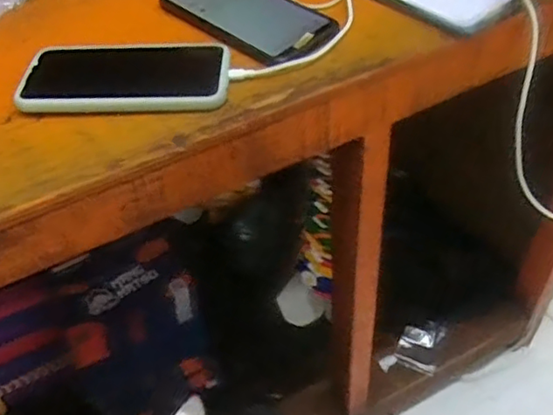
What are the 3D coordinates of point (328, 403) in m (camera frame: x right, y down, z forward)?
(0.089, 0.339, 1.062)

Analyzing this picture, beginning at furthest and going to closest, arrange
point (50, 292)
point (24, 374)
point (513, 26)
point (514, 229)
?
point (514, 229), point (24, 374), point (50, 292), point (513, 26)

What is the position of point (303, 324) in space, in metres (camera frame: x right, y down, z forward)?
(0.049, 0.214, 1.114)

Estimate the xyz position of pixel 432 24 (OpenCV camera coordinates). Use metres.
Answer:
(0.136, -0.159, 0.524)

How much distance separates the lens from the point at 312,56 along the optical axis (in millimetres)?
501

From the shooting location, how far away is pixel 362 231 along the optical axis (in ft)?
2.15

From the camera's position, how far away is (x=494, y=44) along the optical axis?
542 mm

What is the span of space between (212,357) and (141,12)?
635 millimetres

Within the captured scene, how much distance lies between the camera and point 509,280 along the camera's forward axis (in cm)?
120.6

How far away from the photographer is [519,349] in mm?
1204

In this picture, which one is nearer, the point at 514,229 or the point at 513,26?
the point at 513,26

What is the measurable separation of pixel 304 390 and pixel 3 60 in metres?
0.76

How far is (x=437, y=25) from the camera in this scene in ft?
1.72

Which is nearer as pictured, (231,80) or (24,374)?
(231,80)

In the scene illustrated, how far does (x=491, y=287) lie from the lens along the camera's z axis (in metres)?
1.22

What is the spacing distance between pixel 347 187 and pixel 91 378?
0.53 meters

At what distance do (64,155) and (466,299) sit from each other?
0.98 meters

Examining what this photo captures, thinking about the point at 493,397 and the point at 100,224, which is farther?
the point at 493,397

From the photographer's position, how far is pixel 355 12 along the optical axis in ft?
1.79

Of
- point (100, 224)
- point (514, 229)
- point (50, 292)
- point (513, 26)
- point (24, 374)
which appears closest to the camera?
point (100, 224)

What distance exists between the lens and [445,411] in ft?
3.90

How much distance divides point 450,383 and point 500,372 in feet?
0.32

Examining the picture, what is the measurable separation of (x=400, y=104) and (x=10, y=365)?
80.6 centimetres
